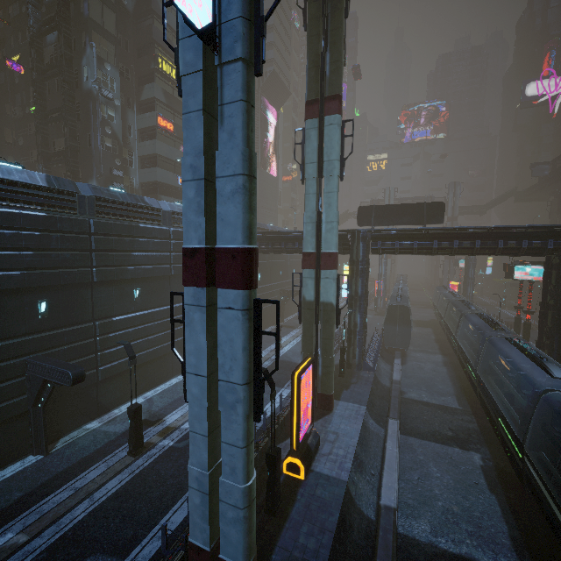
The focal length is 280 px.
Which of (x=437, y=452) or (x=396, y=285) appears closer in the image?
(x=437, y=452)

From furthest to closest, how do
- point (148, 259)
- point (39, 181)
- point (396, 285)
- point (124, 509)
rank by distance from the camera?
point (396, 285) > point (148, 259) > point (39, 181) > point (124, 509)

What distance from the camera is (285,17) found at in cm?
5772

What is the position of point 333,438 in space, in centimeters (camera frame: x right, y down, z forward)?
(291, 869, 1540)

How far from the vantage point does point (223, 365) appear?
7621mm

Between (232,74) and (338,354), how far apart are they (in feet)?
84.9

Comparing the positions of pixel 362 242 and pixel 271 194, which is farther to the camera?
pixel 271 194

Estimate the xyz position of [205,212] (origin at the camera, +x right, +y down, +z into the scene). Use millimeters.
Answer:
(-2003, -1815, 7496)

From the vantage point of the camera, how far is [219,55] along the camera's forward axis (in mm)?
6898

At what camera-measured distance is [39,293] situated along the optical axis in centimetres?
1403

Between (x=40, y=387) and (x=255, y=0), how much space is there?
55.8 ft

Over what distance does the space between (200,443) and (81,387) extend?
38.9 ft

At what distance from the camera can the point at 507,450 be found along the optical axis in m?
14.0

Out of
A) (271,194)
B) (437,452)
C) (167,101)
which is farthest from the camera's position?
(271,194)

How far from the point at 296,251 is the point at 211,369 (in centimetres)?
1900

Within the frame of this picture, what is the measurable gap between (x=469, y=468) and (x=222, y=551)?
13553 mm

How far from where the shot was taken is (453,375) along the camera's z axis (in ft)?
86.1

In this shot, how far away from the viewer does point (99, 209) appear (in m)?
16.8

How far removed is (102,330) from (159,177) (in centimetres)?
2147

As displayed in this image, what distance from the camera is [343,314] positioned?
1871 inches

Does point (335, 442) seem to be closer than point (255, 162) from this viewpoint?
No

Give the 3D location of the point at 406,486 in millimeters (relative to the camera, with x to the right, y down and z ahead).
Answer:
(6089, 9993, 13578)

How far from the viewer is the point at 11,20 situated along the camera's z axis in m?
30.3
